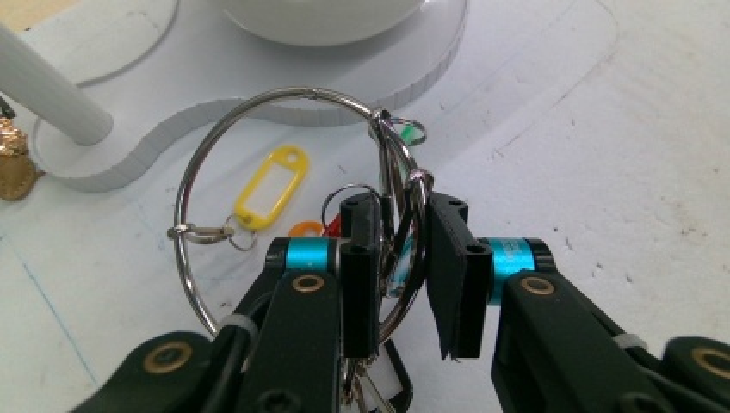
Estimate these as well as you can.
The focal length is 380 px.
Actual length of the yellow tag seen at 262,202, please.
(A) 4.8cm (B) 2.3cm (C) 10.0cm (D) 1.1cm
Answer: (A)
